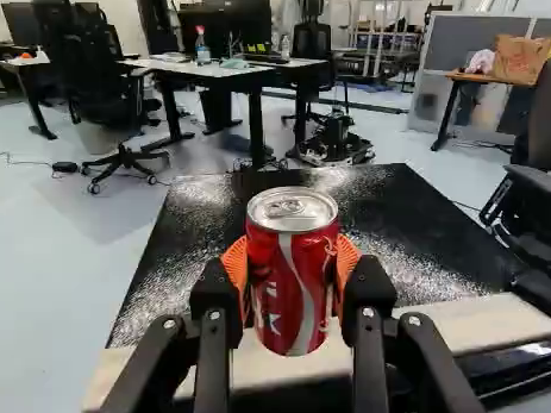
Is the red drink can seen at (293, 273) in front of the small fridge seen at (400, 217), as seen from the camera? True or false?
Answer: True
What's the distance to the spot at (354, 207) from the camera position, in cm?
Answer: 44.1 centimetres
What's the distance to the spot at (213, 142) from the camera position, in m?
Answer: 2.992 metres
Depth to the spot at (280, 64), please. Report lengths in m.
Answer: 2.045 metres
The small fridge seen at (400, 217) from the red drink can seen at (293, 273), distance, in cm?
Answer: 31.6 centimetres
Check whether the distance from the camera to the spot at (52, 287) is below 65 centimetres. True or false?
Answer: False
